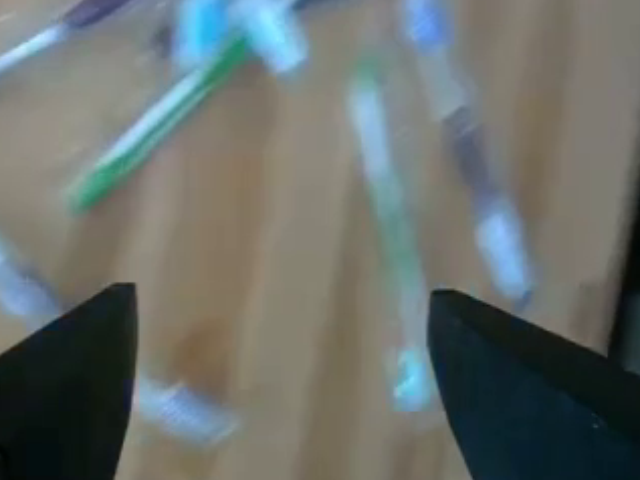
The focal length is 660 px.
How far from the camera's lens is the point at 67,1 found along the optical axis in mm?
259

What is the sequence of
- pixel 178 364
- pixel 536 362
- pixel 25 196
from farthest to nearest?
pixel 178 364, pixel 25 196, pixel 536 362

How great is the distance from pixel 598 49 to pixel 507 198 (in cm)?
10.3

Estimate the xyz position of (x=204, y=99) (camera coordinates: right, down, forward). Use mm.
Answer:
(-53, -64, 291)

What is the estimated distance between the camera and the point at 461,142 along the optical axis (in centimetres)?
35.5

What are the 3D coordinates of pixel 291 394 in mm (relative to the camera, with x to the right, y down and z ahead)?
(-15, 77, 332)

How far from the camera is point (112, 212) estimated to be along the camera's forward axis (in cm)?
27.9

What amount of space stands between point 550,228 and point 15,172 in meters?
0.289

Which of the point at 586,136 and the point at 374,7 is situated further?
the point at 586,136

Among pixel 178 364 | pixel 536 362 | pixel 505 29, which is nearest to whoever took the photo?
pixel 536 362

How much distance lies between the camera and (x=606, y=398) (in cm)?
7.4

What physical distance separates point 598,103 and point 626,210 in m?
0.068

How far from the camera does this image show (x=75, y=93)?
265 millimetres

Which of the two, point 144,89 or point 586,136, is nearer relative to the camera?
point 144,89

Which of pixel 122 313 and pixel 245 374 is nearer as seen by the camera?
pixel 122 313

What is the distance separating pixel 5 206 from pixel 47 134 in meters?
0.035

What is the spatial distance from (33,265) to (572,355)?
0.238 meters

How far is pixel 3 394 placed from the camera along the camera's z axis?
2.59 inches

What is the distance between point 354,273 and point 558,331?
14.1 cm

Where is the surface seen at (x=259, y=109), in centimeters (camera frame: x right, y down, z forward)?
(-2.9, -6.1, 30.4)

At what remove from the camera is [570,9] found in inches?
14.82

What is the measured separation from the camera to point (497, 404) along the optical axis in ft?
0.296

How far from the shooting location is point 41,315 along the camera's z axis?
0.271m
